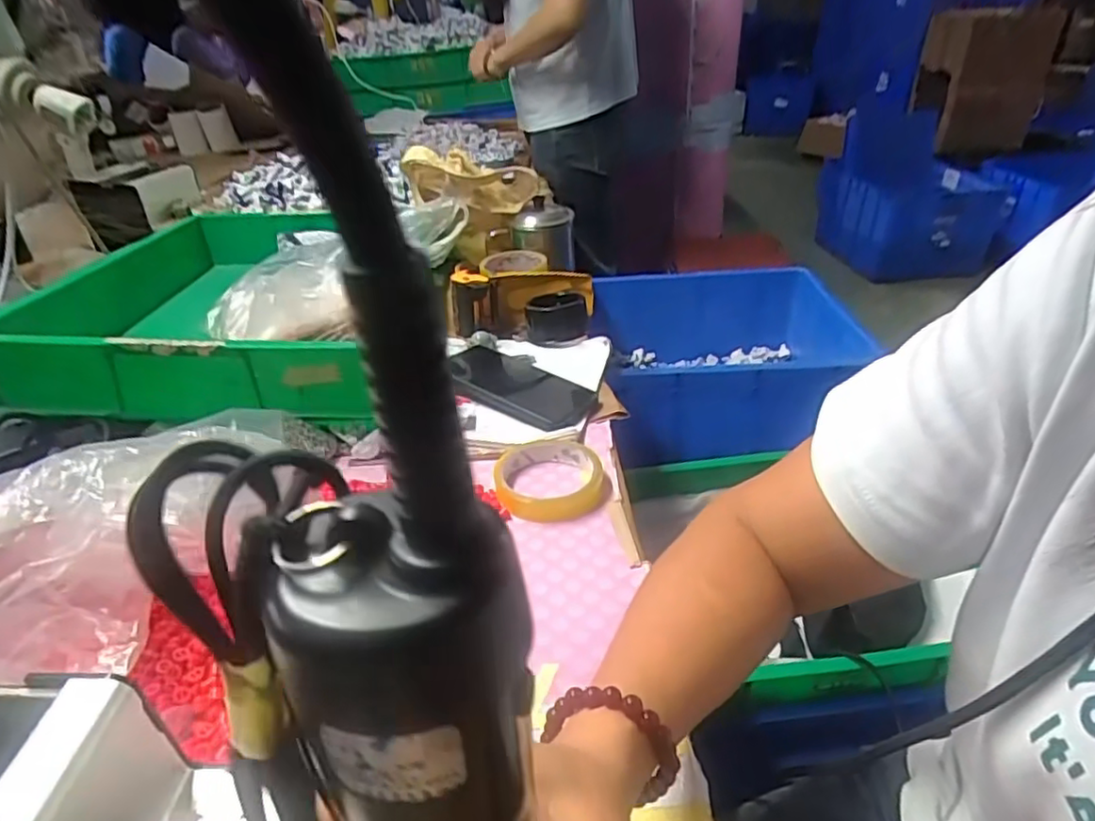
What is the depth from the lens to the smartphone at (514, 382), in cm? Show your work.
Opposite edges: (450, 357), (589, 416)
Physical size across the view ~ 15.1 cm
Size in the image = sqrt((589 - 450)**2 + (416 - 357)**2) = 151 px
Focal length ~ 650 px
Distance = focal length * physical size / size in the image = 650 * 15.1 / 151 = 65.0 cm
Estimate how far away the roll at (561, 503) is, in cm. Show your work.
Opposite edges: (493, 479), (605, 479)
Physical size across the view ~ 9.3 cm
Size in the image = 605 - 493 = 112 px
Distance = focal length * physical size / size in the image = 650 * 9.3 / 112 = 54.0 cm
